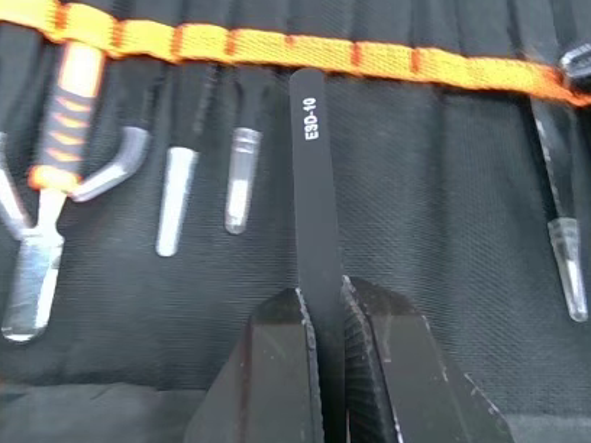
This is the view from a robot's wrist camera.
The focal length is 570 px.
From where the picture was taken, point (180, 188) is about 13.2 centimetres away.
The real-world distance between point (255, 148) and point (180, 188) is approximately 2.1 centimetres.
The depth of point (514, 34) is 16.6 centimetres.
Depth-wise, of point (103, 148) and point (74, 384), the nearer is point (74, 384).
